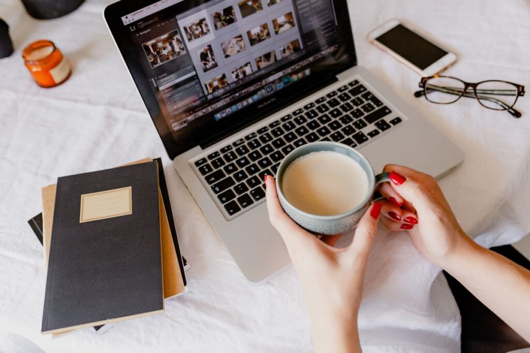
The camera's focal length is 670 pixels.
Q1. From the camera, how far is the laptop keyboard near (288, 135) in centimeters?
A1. 90.2cm or so.

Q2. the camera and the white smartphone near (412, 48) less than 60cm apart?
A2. nope

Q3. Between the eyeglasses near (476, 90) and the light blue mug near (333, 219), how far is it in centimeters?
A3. 36.6cm or so.

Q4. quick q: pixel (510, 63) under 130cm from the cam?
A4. yep

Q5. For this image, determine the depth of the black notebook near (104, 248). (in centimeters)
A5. Around 80.4cm.

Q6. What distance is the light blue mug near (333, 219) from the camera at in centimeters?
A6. Somewhere near 70.7cm.

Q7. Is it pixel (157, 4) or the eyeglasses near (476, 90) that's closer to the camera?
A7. Pixel (157, 4), I think.

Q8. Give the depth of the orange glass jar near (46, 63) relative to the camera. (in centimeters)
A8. Close to 100.0cm.

